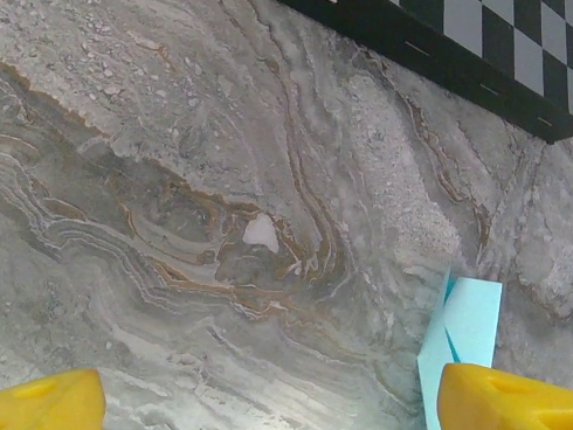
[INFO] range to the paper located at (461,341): 0.28 m.
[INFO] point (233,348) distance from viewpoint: 0.22 m.
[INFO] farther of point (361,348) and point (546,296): Point (546,296).
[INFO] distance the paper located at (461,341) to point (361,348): 0.07 m.
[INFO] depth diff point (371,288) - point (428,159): -0.05 m.
